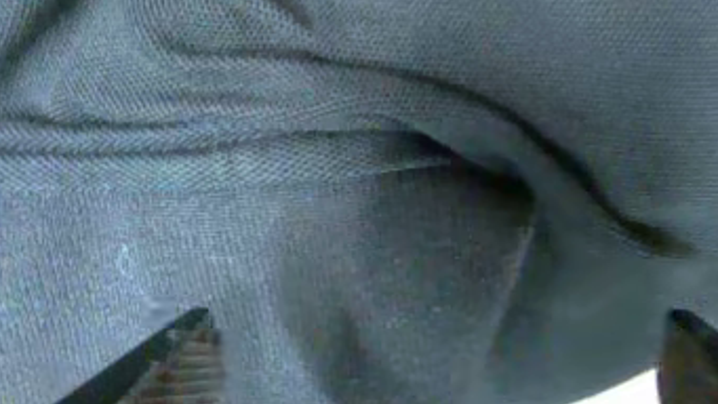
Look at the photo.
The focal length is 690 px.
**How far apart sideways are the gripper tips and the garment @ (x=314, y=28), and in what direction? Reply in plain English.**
Something like 2.2 centimeters left.

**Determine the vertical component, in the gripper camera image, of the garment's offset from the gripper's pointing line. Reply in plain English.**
Go 3.2 centimeters up.

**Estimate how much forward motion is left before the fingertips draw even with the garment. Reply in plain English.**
Roughly 4.1 centimeters ahead of the tips.

